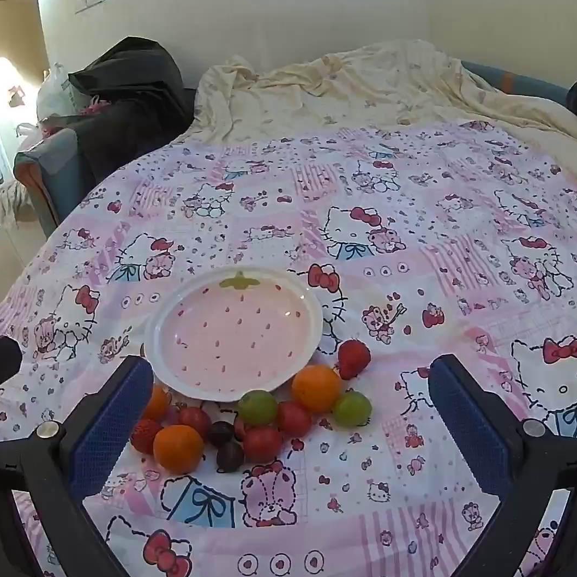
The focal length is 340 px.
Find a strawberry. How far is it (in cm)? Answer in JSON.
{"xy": [353, 356], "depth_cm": 30.0}
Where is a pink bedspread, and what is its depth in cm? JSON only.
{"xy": [441, 240], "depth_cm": 43.7}
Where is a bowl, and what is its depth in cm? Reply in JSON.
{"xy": [235, 331], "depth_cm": 38.0}
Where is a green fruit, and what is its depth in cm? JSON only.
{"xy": [256, 408], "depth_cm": 25.5}
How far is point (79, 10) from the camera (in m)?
1.091
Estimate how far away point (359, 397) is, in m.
0.266
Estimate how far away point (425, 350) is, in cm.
31.7
